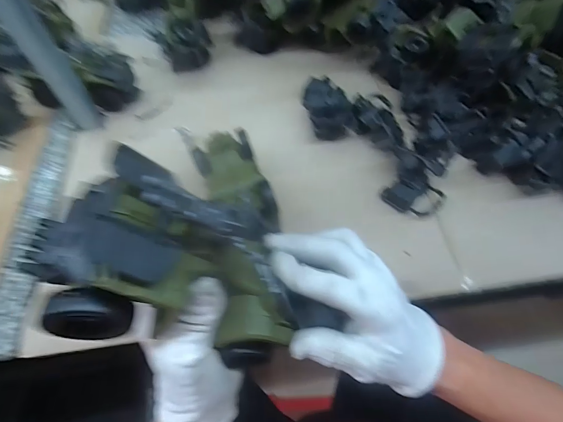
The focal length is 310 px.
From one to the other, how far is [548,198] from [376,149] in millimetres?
255

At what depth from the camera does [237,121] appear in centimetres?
65.4

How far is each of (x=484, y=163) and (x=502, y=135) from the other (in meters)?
0.05

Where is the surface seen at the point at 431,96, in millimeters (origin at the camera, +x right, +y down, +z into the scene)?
(231, -178, 477)

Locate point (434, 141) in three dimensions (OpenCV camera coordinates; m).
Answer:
(0.223, -0.102, 0.450)

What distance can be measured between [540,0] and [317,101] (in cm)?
33.2

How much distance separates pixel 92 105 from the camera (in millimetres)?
516

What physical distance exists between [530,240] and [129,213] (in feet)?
1.76

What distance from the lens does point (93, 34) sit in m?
0.64

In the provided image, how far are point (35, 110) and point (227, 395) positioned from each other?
1.942 feet

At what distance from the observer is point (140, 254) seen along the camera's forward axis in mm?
142

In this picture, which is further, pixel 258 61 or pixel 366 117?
pixel 258 61

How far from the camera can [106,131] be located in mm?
538

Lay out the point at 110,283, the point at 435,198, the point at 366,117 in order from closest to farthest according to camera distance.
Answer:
the point at 110,283 < the point at 435,198 < the point at 366,117

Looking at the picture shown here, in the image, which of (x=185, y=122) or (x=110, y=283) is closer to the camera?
(x=110, y=283)

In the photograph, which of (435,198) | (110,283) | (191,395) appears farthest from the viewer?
(435,198)

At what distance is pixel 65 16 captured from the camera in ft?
1.97

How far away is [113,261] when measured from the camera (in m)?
0.13

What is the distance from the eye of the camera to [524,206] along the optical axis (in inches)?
18.06

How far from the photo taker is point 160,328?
0.587 feet

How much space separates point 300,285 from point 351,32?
1.601 ft

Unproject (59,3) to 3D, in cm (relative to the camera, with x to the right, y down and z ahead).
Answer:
(-42.7, -40.0, 59.4)

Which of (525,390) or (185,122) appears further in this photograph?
(185,122)
